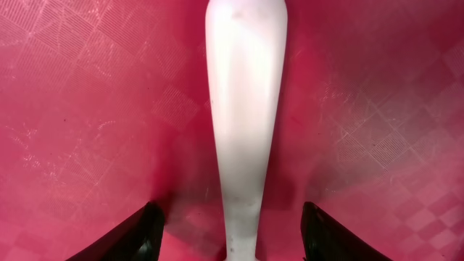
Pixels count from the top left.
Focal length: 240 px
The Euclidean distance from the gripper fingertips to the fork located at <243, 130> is 4.0 centimetres.
